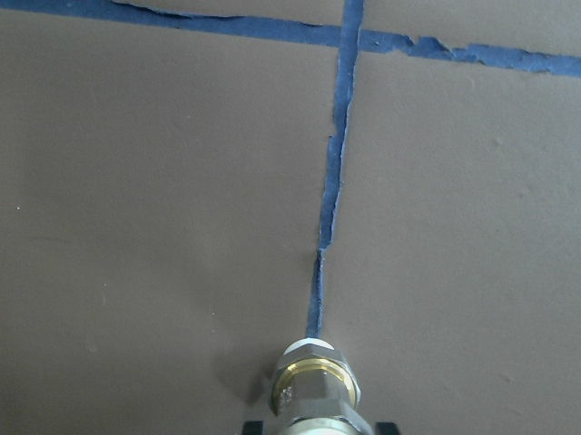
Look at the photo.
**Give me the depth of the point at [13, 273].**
roughly 8.5 inches

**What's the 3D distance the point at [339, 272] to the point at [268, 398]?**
roughly 3.1 inches

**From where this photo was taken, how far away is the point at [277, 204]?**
roughly 8.5 inches

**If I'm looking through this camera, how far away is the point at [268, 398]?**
roughly 8.9 inches

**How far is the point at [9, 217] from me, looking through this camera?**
roughly 8.3 inches

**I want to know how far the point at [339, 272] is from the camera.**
roughly 8.7 inches

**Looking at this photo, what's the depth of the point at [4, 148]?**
roughly 8.2 inches

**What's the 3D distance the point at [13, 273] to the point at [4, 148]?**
roughly 2.5 inches

